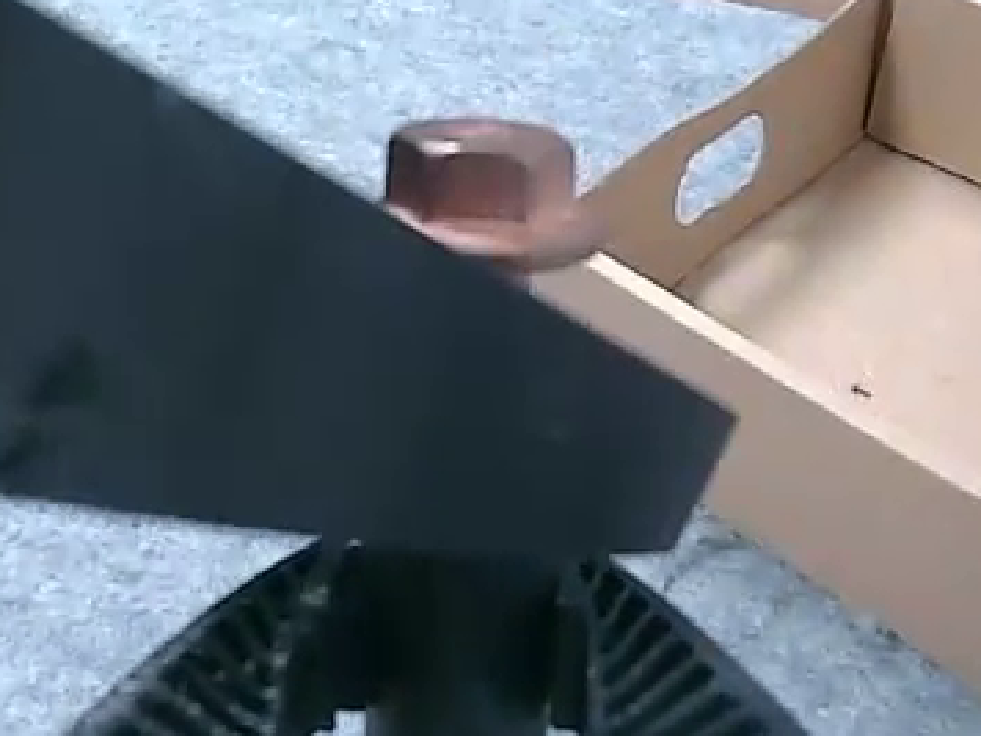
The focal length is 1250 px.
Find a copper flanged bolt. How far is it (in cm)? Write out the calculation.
Pixel: (483, 186)
Endpoints: (387, 194), (574, 194)
Size in the image = 574 - 387 = 187 px
Real size: about 1.6 cm
Depth = focal length * real size / size in the image = 1250 * 1.6 / 187 = 10.7 cm
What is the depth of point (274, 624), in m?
0.113
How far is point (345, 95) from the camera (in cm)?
49.4
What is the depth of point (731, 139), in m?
0.444
